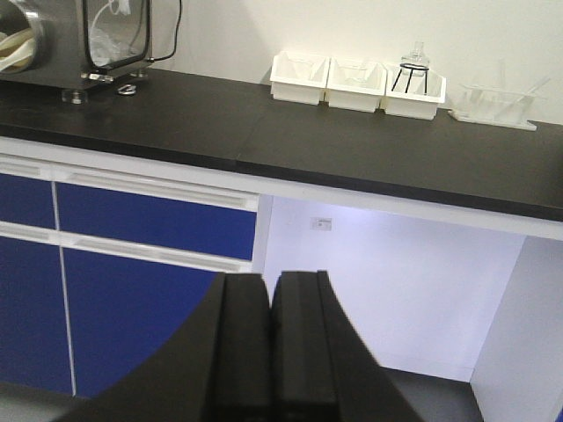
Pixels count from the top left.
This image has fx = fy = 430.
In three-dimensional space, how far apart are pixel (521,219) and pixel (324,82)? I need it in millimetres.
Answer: Roughly 633 millimeters.
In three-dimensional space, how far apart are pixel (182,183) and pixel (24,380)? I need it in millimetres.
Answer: Roughly 700 millimeters.
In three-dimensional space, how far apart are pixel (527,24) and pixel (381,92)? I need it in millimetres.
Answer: Roughly 506 millimeters.
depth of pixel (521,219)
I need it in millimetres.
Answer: Around 738 millimeters.
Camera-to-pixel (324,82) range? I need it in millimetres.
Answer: I'd estimate 1191 millimeters.
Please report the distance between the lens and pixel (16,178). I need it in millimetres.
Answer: 853 millimeters, roughly.
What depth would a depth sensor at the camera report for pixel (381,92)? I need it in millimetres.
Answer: It's about 1176 millimeters away.
